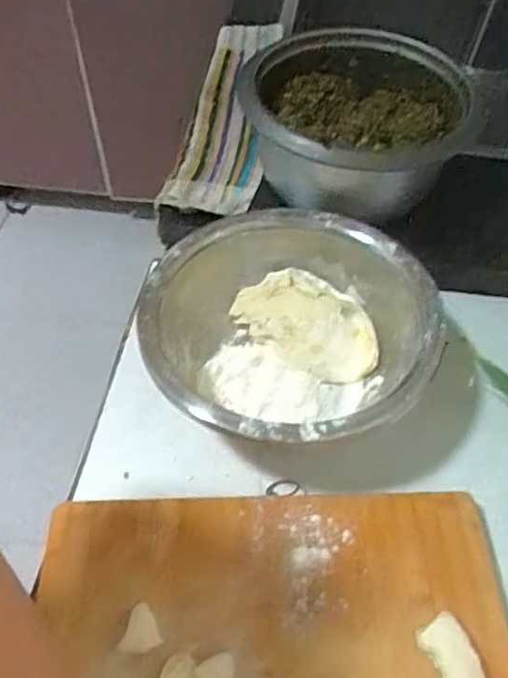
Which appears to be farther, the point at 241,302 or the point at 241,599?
the point at 241,302

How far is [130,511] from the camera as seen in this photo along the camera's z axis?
0.542 meters

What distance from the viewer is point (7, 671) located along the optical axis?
0.324 metres

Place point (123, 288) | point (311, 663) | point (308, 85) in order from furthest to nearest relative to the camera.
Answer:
point (123, 288) → point (308, 85) → point (311, 663)

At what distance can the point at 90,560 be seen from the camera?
0.509 m

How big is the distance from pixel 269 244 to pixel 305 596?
374mm

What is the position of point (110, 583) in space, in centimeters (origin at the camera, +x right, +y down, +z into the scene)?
(-11.6, 19.7, 49.8)

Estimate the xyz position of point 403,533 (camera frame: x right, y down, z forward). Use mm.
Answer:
(126, 164, 525)

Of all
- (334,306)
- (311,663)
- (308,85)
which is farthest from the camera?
(308,85)

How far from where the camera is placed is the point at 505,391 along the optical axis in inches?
24.73

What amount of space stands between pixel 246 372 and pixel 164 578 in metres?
0.230

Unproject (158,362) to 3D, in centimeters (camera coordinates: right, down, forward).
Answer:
(-8.3, 2.1, 55.0)

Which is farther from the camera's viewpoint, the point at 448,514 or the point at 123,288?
the point at 123,288

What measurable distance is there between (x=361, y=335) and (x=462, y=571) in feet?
0.818

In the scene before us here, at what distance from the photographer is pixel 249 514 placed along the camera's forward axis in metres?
0.540

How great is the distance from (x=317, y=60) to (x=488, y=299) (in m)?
0.342

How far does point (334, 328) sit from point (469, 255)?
17.6 centimetres

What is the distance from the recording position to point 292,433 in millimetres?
503

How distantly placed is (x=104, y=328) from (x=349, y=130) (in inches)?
42.17

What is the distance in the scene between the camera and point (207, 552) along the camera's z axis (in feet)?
1.697

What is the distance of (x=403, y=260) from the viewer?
62.7cm

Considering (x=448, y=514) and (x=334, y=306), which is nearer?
(x=448, y=514)

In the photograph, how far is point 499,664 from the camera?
463 millimetres
